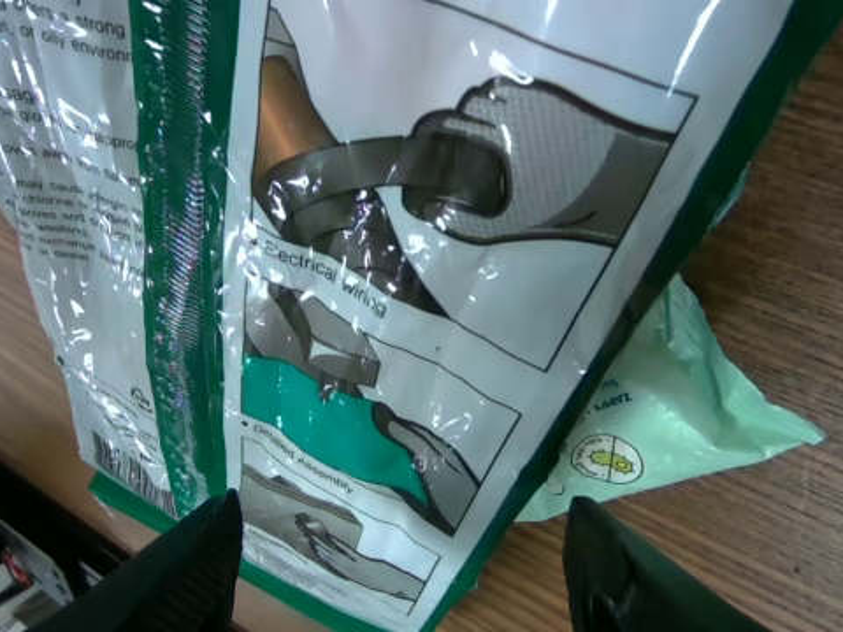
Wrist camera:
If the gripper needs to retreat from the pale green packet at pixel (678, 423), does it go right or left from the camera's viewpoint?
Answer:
Left.
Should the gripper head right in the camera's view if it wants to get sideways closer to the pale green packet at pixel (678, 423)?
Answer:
Yes.
